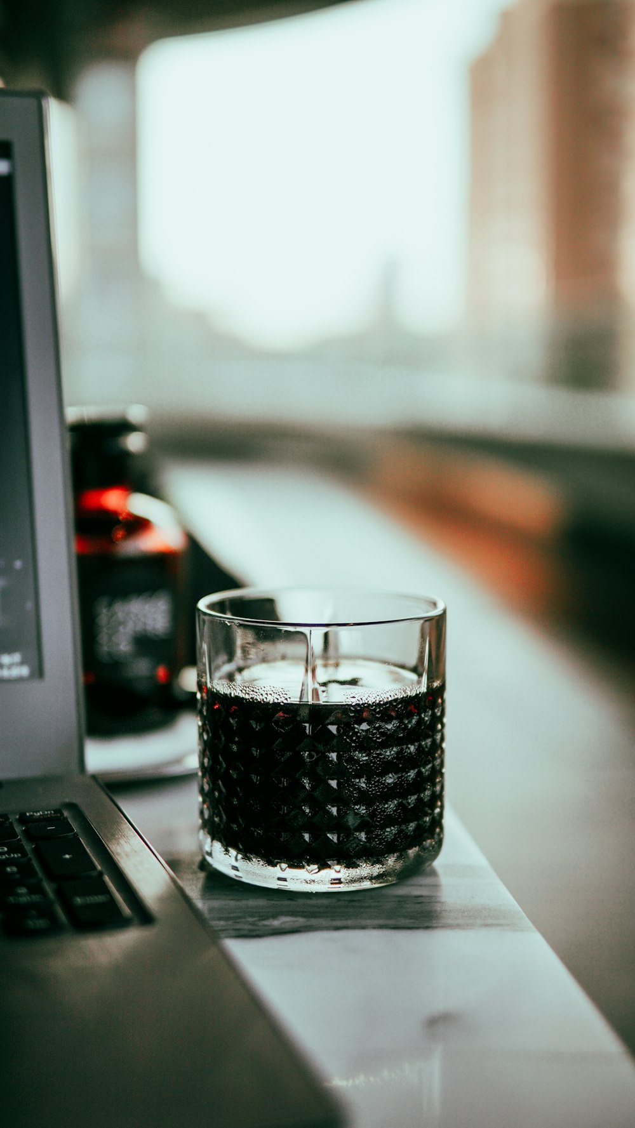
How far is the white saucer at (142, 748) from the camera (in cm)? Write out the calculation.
Opposite edges: (85, 758), (197, 739)
Physical size ≈ 5.2 cm
Apparent size = sqrt((197 - 85)^2 + (758 - 739)^2) = 114 px
Focal length ≈ 980 px
Depth = focal length * physical size / apparent size = 980 * 5.2 / 114 = 44.7 cm
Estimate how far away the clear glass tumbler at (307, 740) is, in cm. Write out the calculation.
Opposite edges: (320, 589), (320, 892)
Physical size ≈ 9.5 cm
Apparent size = 892 - 589 = 303 px
Depth = focal length * physical size / apparent size = 980 * 9.5 / 303 = 30.7 cm
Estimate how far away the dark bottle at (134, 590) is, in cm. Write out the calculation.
Opposite edges: (124, 409), (144, 731)
Physical size ≈ 15.6 cm
Apparent size = sqrt((144 - 124)^2 + (731 - 409)^2) = 323 px
Depth = focal length * physical size / apparent size = 980 * 15.6 / 323 = 47.3 cm
